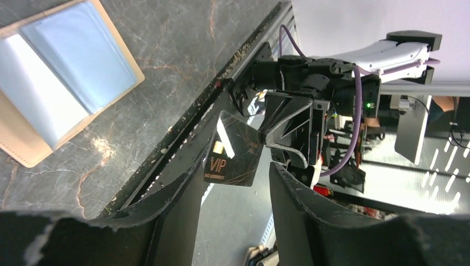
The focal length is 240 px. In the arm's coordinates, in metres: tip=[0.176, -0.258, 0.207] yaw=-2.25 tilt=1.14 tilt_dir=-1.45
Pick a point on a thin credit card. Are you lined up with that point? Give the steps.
Thin credit card: at (235, 148)
Spot straight below the gripper: (81, 133)
Error right in the picture ~ 0.040 m
Error up in the picture ~ -0.002 m
Picture right, in the arm's axes = (cos(yaw), sin(yaw)) = (cos(-2.25), sin(-2.25)) = (-0.628, -0.778)
Picture up, in the arm's axes = (-sin(yaw), cos(yaw)) = (0.778, -0.628)
Move = error right * picture right + error up * picture up = 0.040 * (-0.628, -0.778) + (-0.002) * (0.778, -0.628) = (-0.027, -0.030) m
New position = tip + move = (0.176, -0.258) + (-0.027, -0.030) = (0.149, -0.288) m
Length of the move = sqrt((-0.027)**2 + (-0.030)**2) = 0.040 m
Lined up (within 0.02 m)? 0.040 >= 0.02, so no
